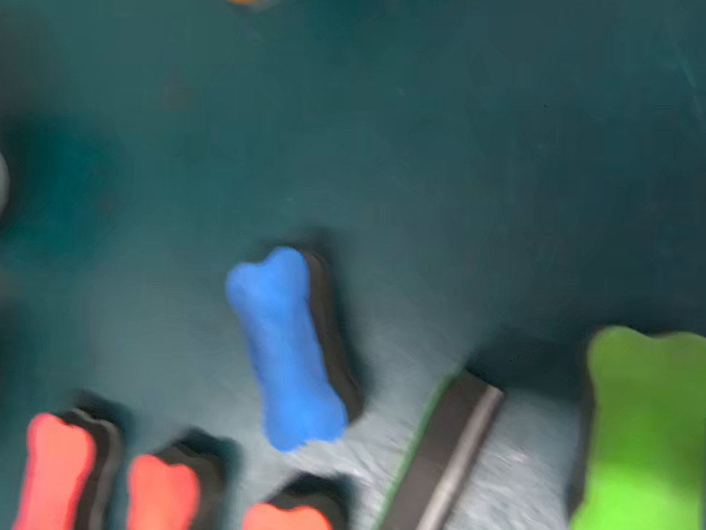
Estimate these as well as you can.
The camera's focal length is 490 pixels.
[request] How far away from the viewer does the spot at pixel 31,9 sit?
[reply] Around 26.6 cm.
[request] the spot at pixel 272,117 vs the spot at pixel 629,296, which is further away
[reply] The spot at pixel 272,117.
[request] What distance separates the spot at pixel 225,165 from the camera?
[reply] Around 22.3 cm.
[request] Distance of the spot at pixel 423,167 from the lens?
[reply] Around 19.7 cm.
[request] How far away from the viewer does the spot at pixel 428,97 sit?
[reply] Around 19.8 cm.
